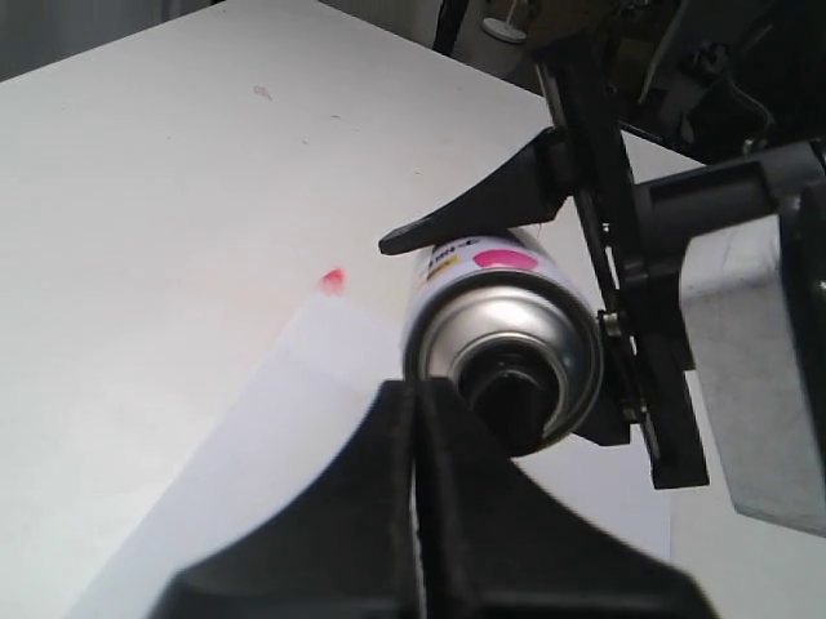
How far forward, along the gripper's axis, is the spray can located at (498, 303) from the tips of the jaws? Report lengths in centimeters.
4 centimeters
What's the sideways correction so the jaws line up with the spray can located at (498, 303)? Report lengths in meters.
right by 0.02 meters
